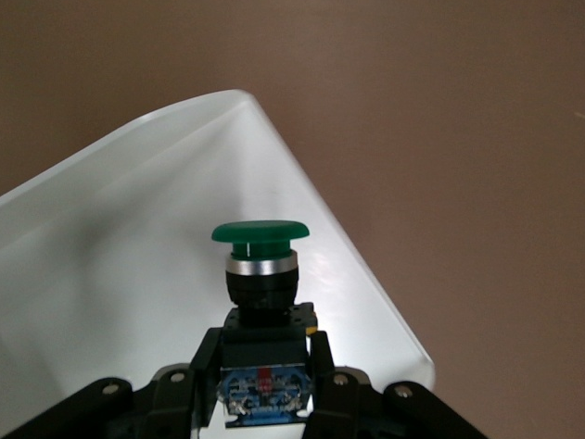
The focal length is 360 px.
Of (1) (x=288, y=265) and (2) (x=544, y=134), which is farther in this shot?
(2) (x=544, y=134)

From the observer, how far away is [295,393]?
13.4cm

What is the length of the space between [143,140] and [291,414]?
0.613 ft

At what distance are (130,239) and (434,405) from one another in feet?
0.768

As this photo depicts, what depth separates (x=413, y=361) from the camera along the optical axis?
0.281 m

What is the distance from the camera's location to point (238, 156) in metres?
0.280

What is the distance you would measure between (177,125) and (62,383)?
202 millimetres

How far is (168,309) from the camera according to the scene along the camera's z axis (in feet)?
0.871

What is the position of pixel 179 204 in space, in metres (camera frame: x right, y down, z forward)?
(-0.086, -0.012, 0.273)

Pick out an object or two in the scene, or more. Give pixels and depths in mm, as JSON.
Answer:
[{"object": "green cap", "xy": [260, 232], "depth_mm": 136}]

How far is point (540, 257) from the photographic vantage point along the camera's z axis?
363 mm

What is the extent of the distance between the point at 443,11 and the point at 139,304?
0.404 m

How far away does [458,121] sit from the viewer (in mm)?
365

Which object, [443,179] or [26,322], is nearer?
[26,322]

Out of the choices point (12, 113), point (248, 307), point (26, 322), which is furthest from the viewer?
point (12, 113)

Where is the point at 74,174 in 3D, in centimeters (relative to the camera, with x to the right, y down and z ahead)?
(-13.3, -2.8, 21.8)

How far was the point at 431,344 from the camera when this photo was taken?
13.68 inches

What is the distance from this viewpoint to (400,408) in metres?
0.101
